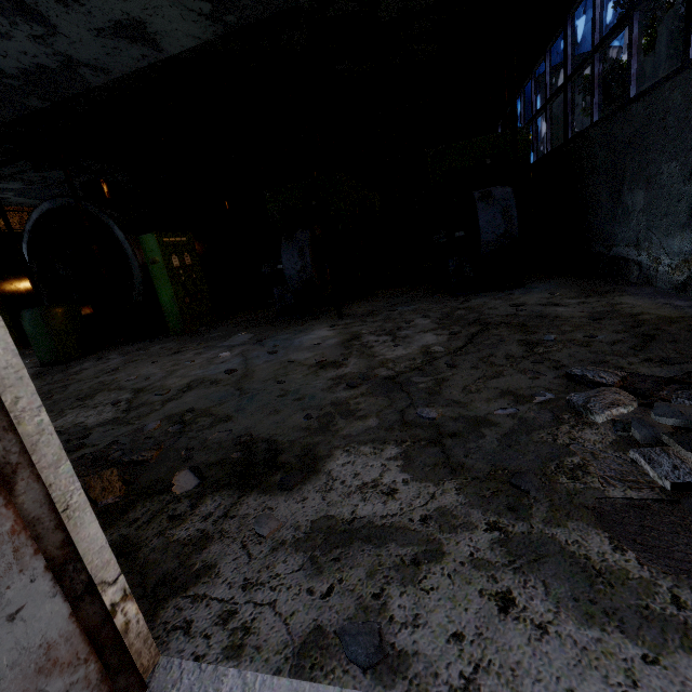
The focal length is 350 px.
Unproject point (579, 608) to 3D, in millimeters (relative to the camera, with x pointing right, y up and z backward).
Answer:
(850, -957, -1263)

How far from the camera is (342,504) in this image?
1.99 meters

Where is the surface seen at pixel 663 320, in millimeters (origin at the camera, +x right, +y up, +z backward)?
(3454, 277, -3766)

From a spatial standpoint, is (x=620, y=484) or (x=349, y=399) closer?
(x=620, y=484)

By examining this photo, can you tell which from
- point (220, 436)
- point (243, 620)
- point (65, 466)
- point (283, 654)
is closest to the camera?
point (65, 466)

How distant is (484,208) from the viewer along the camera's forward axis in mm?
6355

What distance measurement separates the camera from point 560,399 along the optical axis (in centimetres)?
263

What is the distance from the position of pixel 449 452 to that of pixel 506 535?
0.69 m

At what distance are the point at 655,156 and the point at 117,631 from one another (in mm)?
7085

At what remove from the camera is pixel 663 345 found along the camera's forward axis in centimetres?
319

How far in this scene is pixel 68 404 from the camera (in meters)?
4.78

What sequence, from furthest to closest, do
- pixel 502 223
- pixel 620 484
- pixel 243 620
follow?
pixel 502 223
pixel 620 484
pixel 243 620

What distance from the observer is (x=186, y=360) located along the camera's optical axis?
19.6 feet

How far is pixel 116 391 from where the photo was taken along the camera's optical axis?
4957 millimetres

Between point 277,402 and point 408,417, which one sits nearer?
point 408,417

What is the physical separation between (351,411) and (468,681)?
2.04 metres

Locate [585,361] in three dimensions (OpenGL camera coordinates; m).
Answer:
(2.19, -0.14, -3.16)

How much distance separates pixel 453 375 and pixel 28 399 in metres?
3.10

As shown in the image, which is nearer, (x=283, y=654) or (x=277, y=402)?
(x=283, y=654)

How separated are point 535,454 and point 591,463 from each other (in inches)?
10.9

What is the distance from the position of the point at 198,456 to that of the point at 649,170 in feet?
22.2

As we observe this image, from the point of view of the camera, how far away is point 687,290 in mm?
4387

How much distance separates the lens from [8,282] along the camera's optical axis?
40.1 feet
